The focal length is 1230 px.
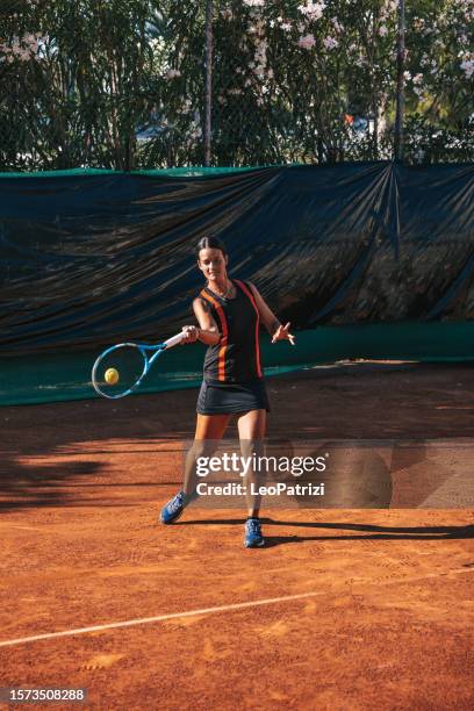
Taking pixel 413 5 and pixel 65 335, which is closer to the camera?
pixel 65 335

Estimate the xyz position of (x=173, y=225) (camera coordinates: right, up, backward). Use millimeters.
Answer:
(-660, 1350, -12773)

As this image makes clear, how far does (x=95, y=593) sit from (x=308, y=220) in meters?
7.93

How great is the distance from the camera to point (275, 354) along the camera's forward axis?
13938mm

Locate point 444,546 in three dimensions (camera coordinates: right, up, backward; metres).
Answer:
(1.24, -1.14, -7.34)

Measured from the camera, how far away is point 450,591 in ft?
21.2

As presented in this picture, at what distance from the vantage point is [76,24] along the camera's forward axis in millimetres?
12906

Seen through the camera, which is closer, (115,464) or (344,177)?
(115,464)

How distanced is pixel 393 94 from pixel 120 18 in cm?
378

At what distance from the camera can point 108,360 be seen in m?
12.4

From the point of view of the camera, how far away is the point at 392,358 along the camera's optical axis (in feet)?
47.9

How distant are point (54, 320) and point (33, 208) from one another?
113 centimetres

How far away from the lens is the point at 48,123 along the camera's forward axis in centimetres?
1293

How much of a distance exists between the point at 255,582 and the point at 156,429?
460cm

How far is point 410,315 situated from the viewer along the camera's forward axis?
14.5m

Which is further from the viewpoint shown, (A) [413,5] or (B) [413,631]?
(A) [413,5]

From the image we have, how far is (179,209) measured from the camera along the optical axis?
12.8 metres

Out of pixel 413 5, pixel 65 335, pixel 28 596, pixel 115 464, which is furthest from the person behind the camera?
pixel 413 5

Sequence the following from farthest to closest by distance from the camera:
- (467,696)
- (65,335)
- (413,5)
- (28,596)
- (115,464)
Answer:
(413,5)
(65,335)
(115,464)
(28,596)
(467,696)

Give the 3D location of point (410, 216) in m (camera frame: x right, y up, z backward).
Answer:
(2.03, 1.62, -14.30)

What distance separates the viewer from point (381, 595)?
6383 mm

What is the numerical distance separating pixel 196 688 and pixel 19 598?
1519 millimetres

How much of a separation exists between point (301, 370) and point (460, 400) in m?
2.28
